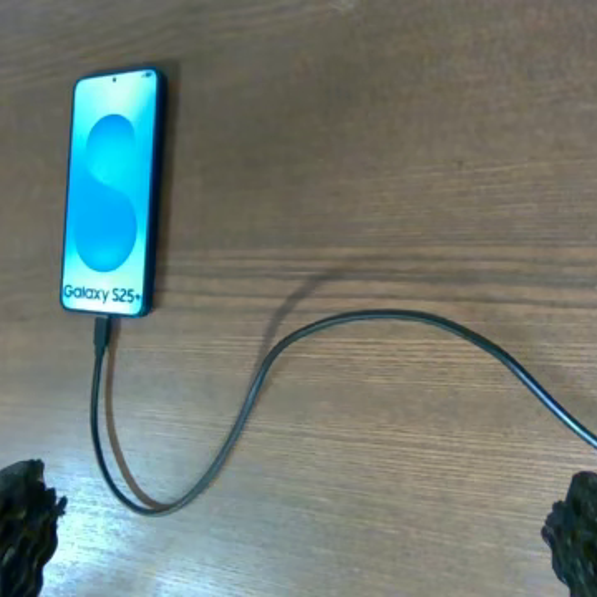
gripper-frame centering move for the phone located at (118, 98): 0.128 metres left; 0.043 metres up
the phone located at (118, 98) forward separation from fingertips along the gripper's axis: 0.300 metres
